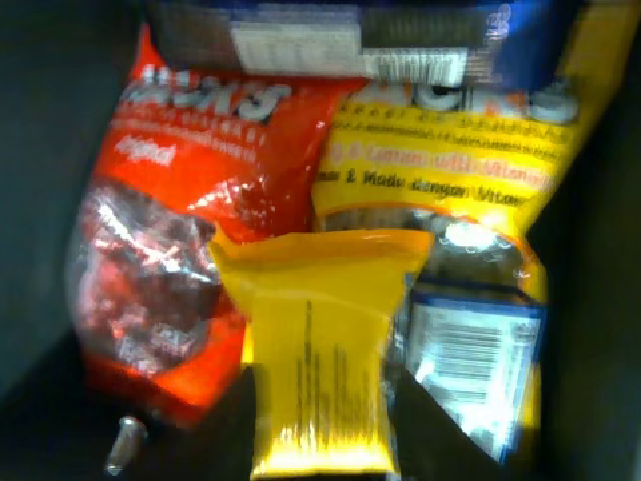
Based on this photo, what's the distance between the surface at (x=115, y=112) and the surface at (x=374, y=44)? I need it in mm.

113 mm

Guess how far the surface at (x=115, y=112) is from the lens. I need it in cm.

17.9 cm

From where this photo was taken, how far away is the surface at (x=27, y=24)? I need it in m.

0.141 m

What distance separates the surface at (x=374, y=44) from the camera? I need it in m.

0.130 m

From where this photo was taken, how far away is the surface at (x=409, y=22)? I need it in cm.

12.3 cm

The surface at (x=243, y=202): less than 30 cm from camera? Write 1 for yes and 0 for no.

1

